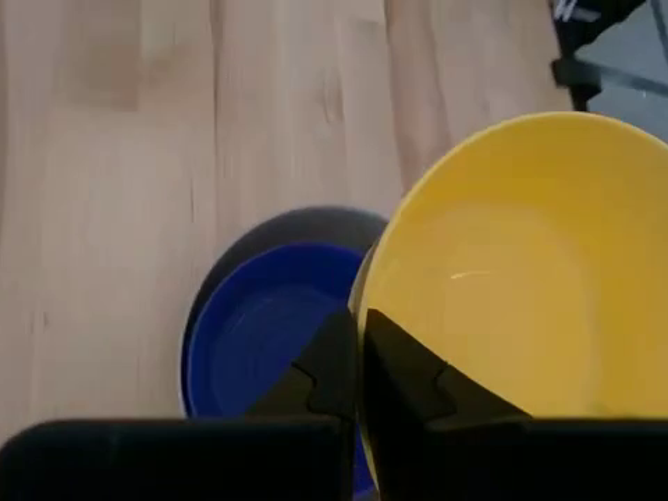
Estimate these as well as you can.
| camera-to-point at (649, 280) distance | 5.6 inches |
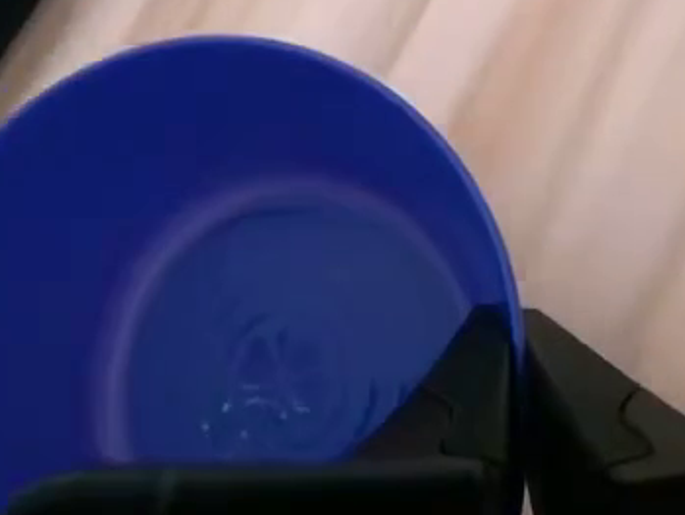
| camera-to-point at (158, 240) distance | 6.0 inches |
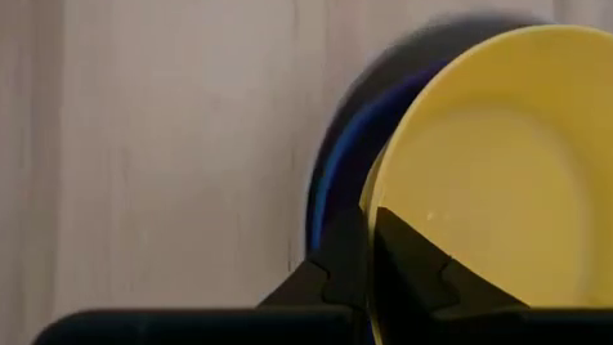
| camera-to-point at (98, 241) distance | 6.5 inches |
